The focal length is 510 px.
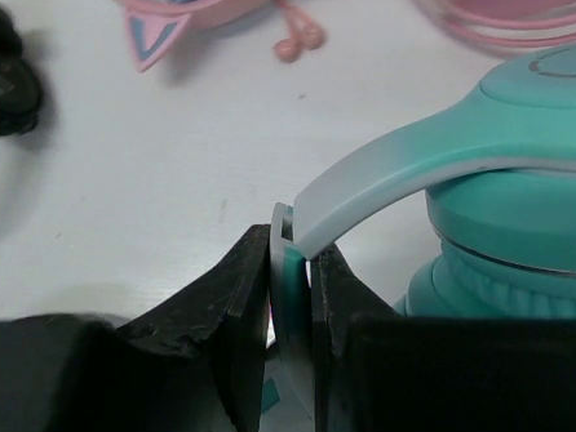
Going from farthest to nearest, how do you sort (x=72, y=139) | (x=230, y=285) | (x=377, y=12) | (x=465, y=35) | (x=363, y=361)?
(x=72, y=139)
(x=377, y=12)
(x=465, y=35)
(x=230, y=285)
(x=363, y=361)

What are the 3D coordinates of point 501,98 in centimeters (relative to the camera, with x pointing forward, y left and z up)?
(11.1, -4.8, 2.7)

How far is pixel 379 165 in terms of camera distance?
0.114 meters

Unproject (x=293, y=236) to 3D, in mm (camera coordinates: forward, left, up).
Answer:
(120, -1, -5)

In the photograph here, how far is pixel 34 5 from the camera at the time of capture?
1.345ft

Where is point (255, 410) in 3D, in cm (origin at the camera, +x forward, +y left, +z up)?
(11.1, 0.7, -4.2)

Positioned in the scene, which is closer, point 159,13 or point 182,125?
point 159,13

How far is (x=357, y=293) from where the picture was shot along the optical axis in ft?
0.314

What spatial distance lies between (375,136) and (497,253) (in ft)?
0.759

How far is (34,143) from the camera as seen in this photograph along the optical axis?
0.385 meters

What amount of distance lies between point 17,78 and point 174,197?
146 mm

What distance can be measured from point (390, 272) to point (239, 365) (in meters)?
0.242

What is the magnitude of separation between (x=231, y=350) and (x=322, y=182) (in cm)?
5.6

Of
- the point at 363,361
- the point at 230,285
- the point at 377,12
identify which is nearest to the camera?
the point at 363,361

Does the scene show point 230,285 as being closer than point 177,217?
Yes

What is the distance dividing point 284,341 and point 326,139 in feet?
0.763

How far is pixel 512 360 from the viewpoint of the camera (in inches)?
1.27

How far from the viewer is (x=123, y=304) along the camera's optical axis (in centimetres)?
34.7

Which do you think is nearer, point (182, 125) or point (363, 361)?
point (363, 361)

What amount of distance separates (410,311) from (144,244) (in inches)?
9.70

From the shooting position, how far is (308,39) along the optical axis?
1.156 feet

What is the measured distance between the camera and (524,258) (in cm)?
11.0

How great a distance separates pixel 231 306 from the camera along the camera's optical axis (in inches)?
3.56
